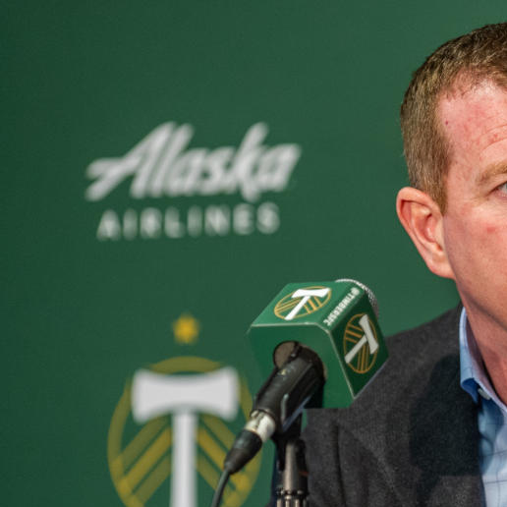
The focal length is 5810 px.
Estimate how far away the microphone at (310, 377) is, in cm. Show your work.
Opposite edges: (370, 289), (223, 471)
Physical span across the line of sight ≈ 15.9 cm
Span in pixels = √((370 − 223)² + (471 − 289)²) = 234 px
Distance from the camera = focal length × physical span ÷ span in pixels = 5810 × 15.9 ÷ 234 = 394.8 cm
